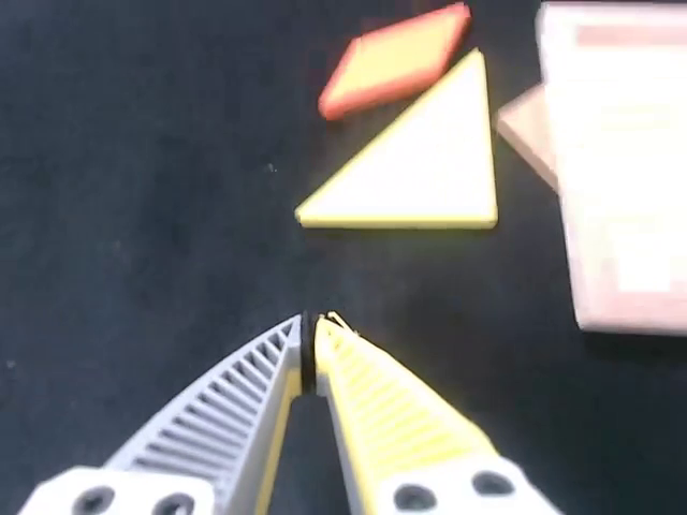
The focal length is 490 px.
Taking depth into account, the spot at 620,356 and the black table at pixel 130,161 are 0.180m apart.
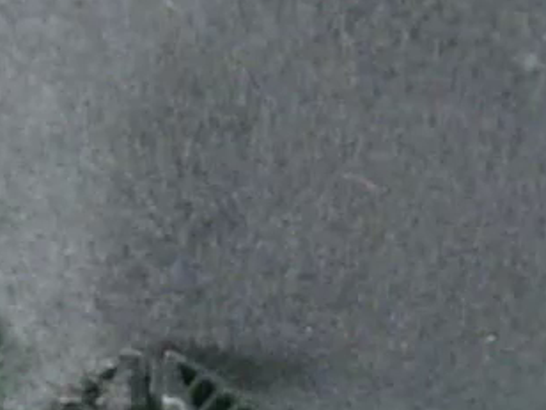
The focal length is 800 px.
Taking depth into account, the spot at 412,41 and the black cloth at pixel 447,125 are 0.013m apart.
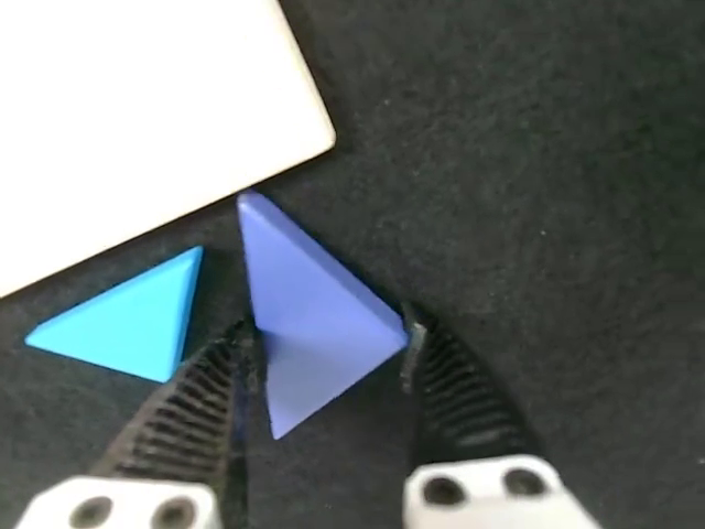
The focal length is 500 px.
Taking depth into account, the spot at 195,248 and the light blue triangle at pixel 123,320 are 0.024m apart.
